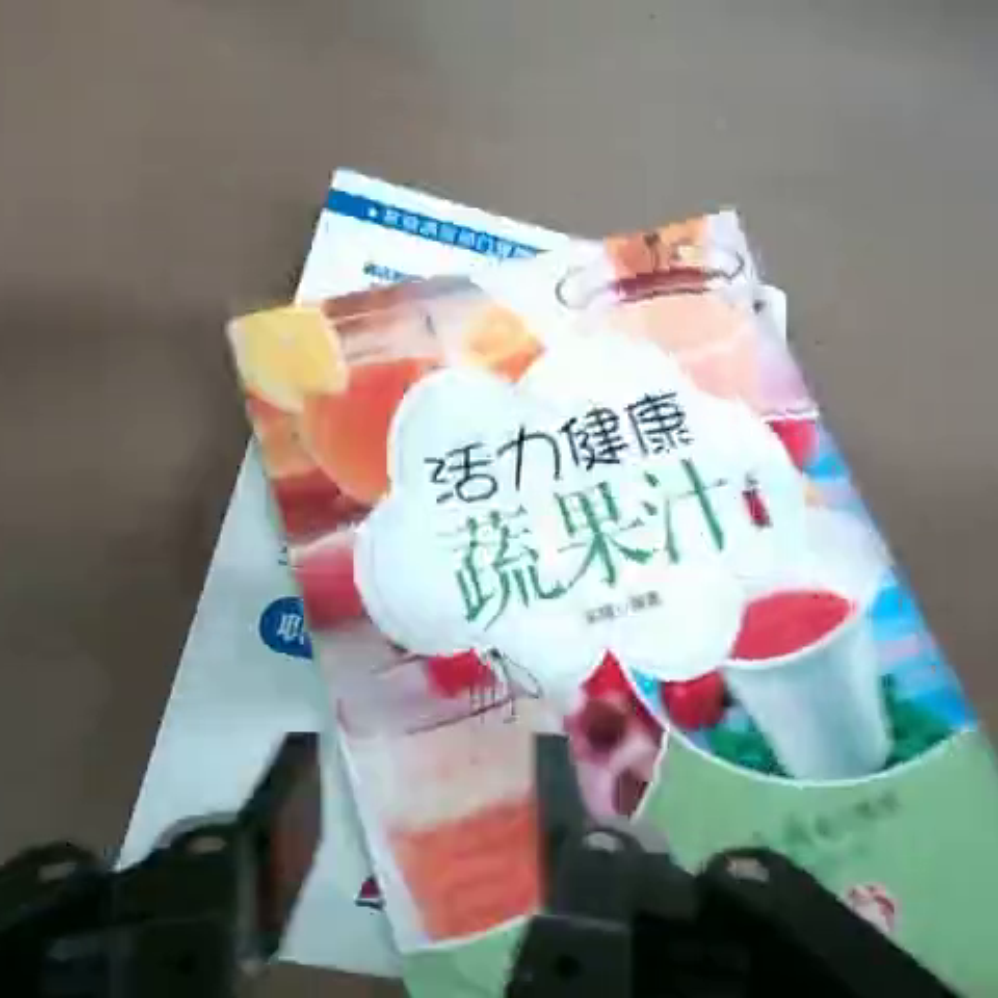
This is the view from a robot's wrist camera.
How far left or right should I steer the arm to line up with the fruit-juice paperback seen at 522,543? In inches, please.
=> Right: 0.9 inches.
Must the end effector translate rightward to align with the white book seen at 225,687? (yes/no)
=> No.
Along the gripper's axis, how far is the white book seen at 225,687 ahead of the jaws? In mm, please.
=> 69 millimetres.
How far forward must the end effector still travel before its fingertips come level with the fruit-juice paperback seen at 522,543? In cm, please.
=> 9.8 centimetres.
